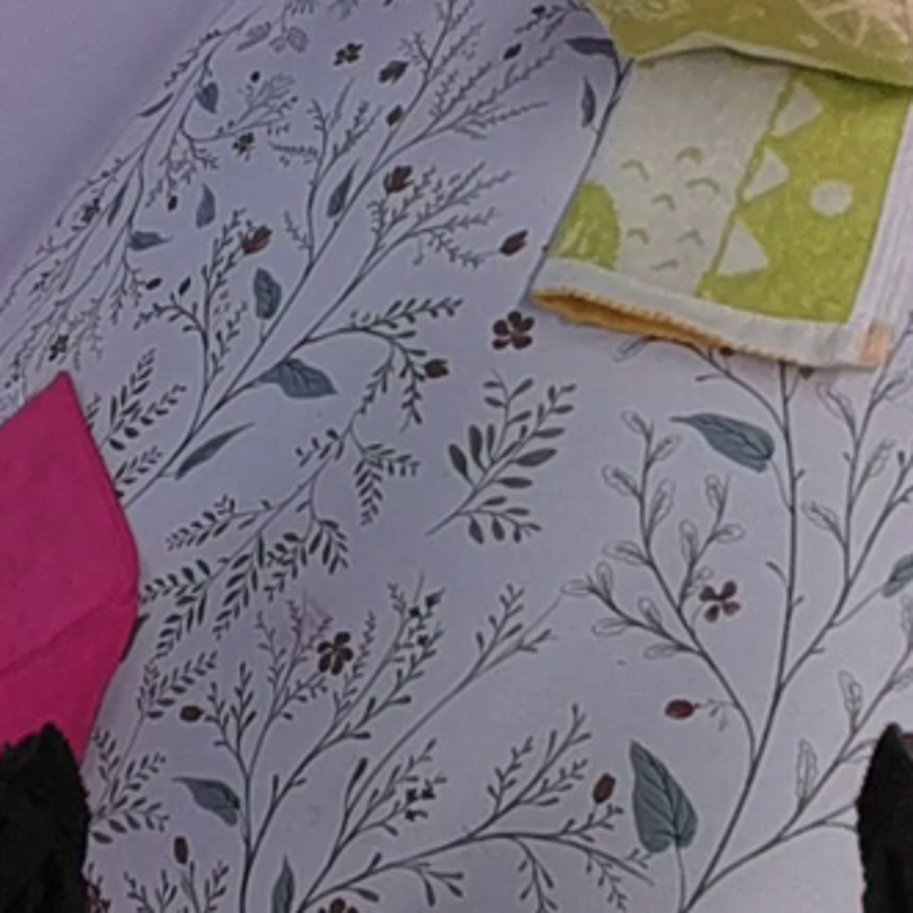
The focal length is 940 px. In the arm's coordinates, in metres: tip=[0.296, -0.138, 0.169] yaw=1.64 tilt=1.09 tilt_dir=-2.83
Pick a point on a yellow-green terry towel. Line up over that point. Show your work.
Yellow-green terry towel: pixel (743, 216)
Spot straight below the gripper: (727, 833)
Error right in the image ≈ 0.030 m
Error up in the image ≈ 0.191 m
Image right, in the arm's axes = (cos(yaw), sin(yaw)) = (cos(1.64), sin(1.64)) = (-0.069, 0.998)
Image up, in the arm's axes = (-sin(yaw), cos(yaw)) = (-0.998, -0.069)
Move = error right × image right + error up × image up = 0.030 × (-0.069, 0.998) + 0.191 × (-0.998, -0.069) = (-0.193, 0.017) m
New position = tip + move = (0.296, -0.138) + (-0.193, 0.017) = (0.103, -0.121) m
Distance to move = √((-0.193)² + 0.017²) = 0.194 m
Lined up before the move (within 0.02 m)? 0.194 ≥ 0.02, so no
